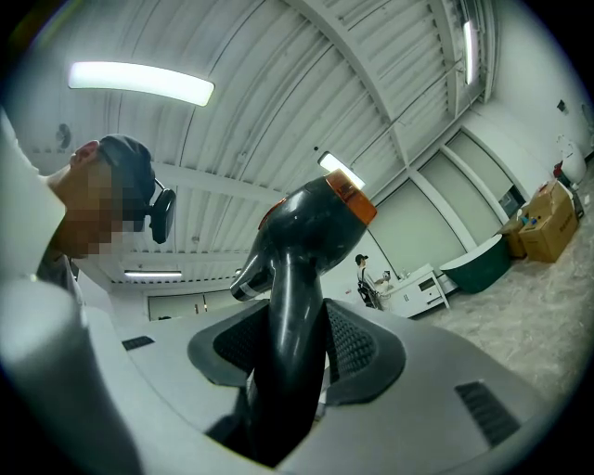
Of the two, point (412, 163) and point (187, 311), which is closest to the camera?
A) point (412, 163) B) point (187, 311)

A

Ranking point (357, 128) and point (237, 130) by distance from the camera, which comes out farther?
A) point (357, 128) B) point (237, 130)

A

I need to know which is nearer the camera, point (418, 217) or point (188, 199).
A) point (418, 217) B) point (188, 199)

B

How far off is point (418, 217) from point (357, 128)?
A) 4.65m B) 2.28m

B

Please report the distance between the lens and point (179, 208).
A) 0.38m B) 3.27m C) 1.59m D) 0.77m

C

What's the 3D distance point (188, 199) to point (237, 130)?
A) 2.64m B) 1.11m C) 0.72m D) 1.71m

B

